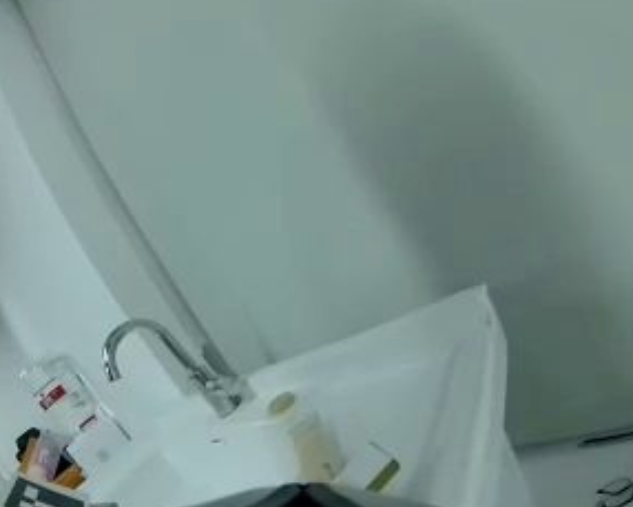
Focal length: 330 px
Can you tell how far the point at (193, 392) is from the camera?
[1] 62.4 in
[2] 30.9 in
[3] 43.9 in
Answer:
[2] 30.9 in
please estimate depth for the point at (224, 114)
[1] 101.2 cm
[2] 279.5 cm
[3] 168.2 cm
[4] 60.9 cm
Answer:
[4] 60.9 cm
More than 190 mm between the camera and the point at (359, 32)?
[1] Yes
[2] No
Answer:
[1] Yes
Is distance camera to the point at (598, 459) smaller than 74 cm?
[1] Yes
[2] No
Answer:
[1] Yes
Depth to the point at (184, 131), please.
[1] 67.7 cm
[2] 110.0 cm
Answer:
[1] 67.7 cm
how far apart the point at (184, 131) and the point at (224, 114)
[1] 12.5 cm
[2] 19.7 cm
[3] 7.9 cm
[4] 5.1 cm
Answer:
[1] 12.5 cm
